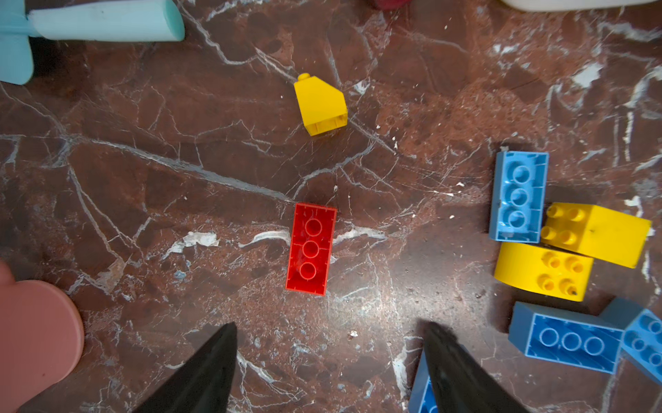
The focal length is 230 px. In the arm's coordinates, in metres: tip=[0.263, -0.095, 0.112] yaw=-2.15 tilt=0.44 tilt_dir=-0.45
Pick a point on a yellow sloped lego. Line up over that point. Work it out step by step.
Yellow sloped lego: pixel (321, 105)
Going straight down, the gripper lands at: (334, 264)
Offset right in the picture: about -0.009 m
Offset up in the picture: about 0.114 m
Picture right, in the arm's axes = (cos(yaw), sin(yaw)) = (cos(-2.15), sin(-2.15)) = (-0.547, -0.837)
Picture up, in the arm's axes = (-sin(yaw), cos(yaw)) = (0.837, -0.547)
Move = offset right * picture right + offset up * picture up = -0.009 * (-0.547, -0.837) + 0.114 * (0.837, -0.547) = (0.100, -0.055) m
Target = tip + move = (0.263, -0.095) + (0.100, -0.055) = (0.363, -0.150) m
Length of the move = sqrt(0.100^2 + (-0.055)^2) = 0.114 m
Lined up before moving (within 0.02 m)? 0.114 >= 0.02, so no
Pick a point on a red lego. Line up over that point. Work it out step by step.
Red lego: pixel (311, 248)
Going straight down, the gripper lands at: (334, 264)
Offset right in the picture: about -0.017 m
Offset up in the picture: about 0.017 m
Picture right, in the arm's axes = (cos(yaw), sin(yaw)) = (cos(-2.15), sin(-2.15)) = (-0.547, -0.837)
Picture up, in the arm's axes = (-sin(yaw), cos(yaw)) = (0.837, -0.547)
Move = offset right * picture right + offset up * picture up = -0.017 * (-0.547, -0.837) + 0.017 * (0.837, -0.547) = (0.024, 0.005) m
Target = tip + move = (0.263, -0.095) + (0.024, 0.005) = (0.287, -0.090) m
Length of the move = sqrt(0.024^2 + 0.005^2) = 0.025 m
Lined up before moving (within 0.02 m)? 0.025 >= 0.02, so no
